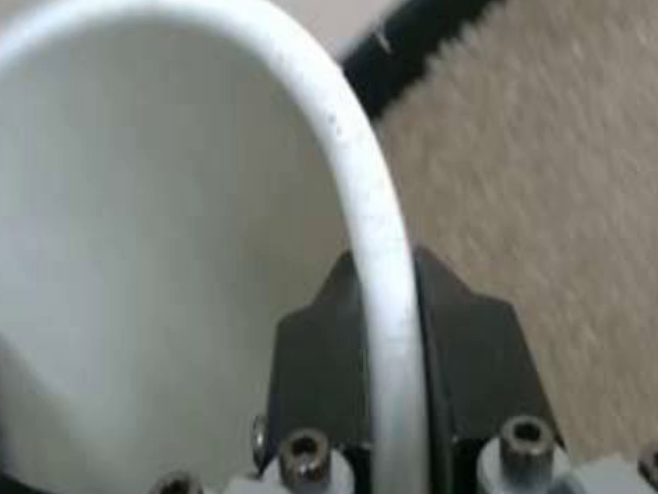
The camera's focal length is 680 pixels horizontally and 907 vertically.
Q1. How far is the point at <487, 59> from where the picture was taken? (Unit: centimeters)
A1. 45.0

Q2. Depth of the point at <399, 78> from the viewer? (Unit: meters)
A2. 0.467

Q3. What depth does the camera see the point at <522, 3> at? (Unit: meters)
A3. 0.452

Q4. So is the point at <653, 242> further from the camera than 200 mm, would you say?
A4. yep

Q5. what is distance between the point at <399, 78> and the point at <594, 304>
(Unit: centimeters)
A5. 18.2

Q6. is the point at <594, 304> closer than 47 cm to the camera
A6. yep

